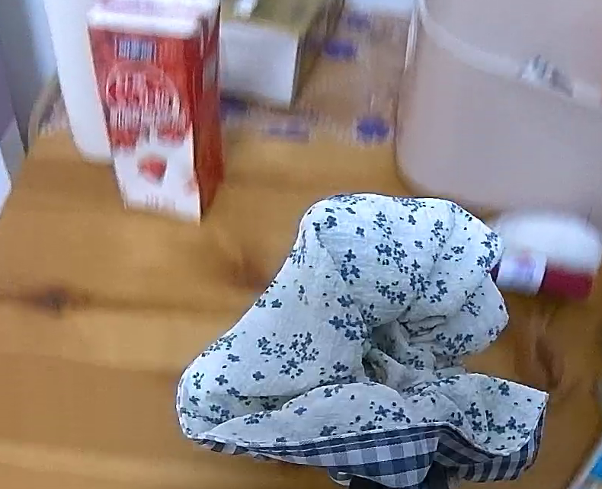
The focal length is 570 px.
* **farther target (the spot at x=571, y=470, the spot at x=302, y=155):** The spot at x=302, y=155.
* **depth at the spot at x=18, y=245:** 32 cm.
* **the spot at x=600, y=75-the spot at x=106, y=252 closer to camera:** The spot at x=106, y=252.
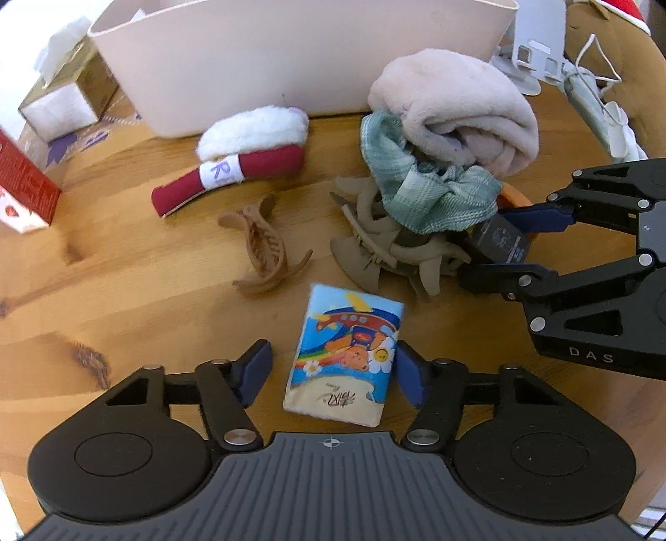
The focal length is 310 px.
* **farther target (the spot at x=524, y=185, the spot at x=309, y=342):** The spot at x=524, y=185.
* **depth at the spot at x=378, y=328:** 15 cm.
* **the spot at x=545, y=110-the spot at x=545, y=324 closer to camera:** The spot at x=545, y=324.
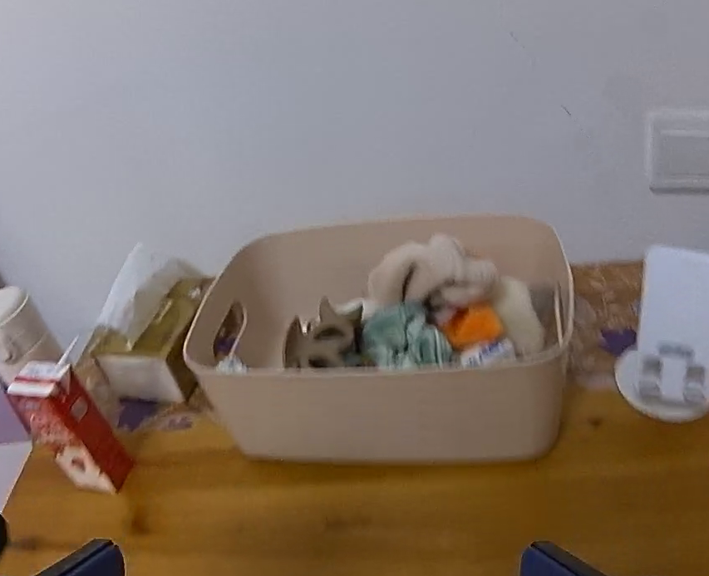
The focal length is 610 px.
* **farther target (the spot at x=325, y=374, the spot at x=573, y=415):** The spot at x=573, y=415.
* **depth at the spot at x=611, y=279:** 64 cm.
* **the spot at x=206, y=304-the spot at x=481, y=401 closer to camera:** The spot at x=481, y=401.
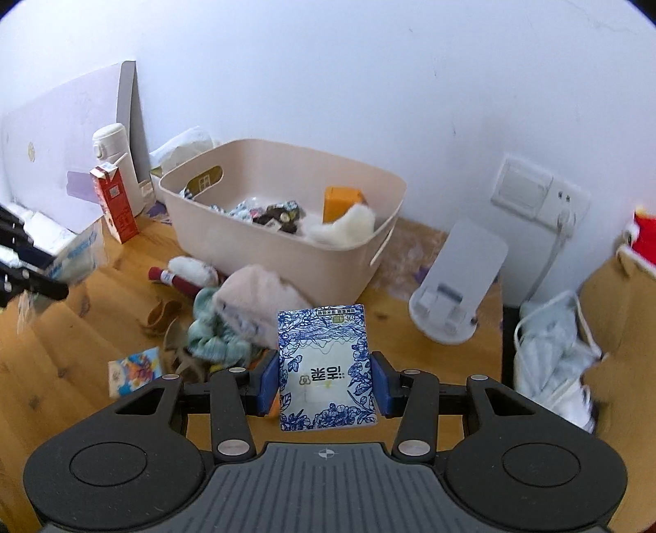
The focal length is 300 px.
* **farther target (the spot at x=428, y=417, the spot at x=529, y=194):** The spot at x=529, y=194.
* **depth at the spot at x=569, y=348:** 33 cm.
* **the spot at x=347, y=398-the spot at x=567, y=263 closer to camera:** The spot at x=347, y=398.
